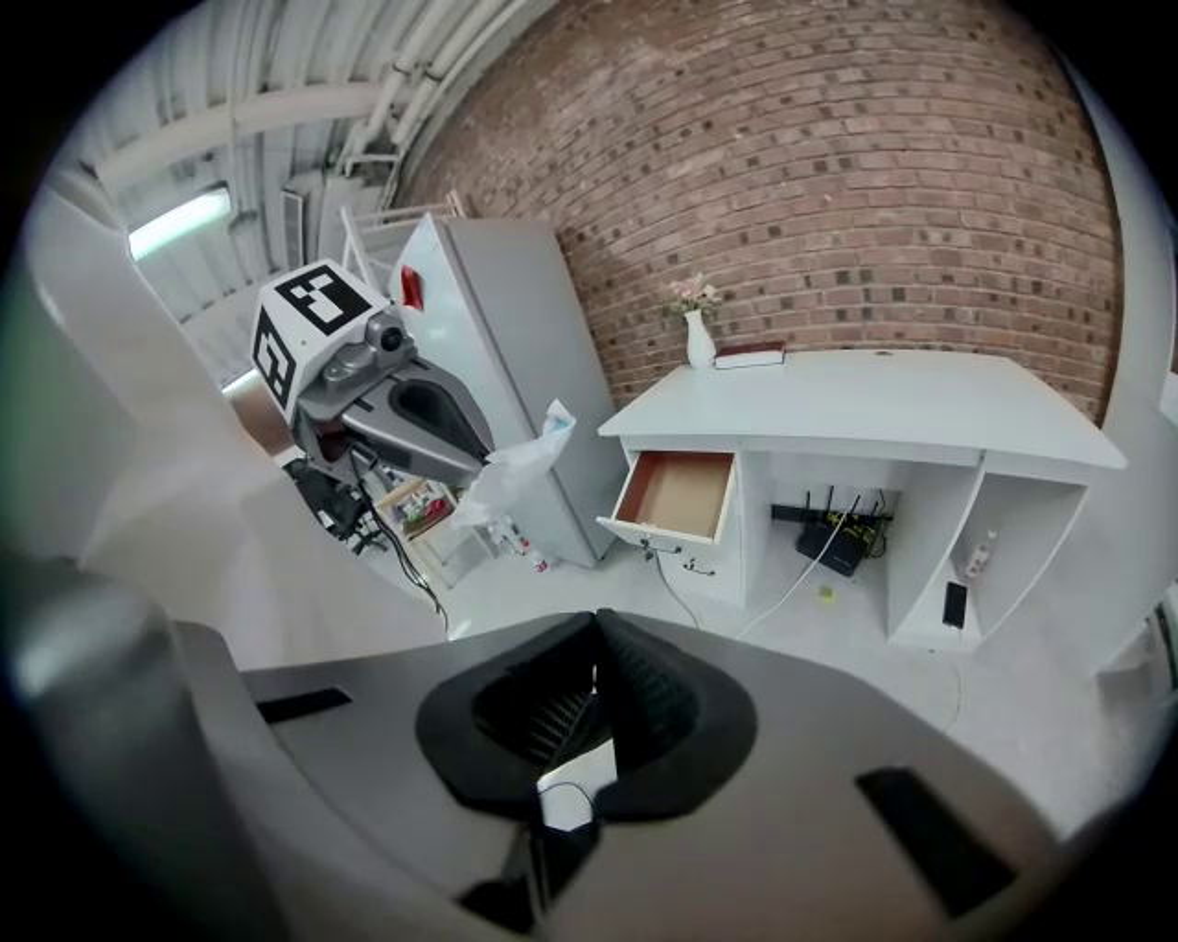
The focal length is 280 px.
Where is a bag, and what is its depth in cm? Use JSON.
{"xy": [518, 470], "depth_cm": 19.0}
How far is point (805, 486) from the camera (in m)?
1.12
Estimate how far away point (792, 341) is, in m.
0.93
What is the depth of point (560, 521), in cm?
139.1
